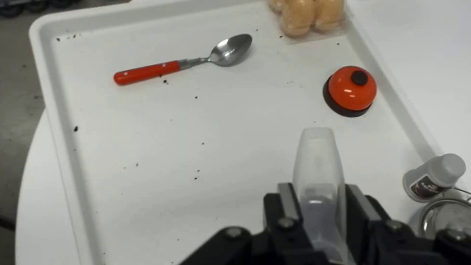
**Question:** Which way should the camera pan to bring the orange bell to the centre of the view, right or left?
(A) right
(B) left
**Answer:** (A) right

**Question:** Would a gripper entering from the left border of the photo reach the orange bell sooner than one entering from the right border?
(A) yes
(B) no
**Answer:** (B) no

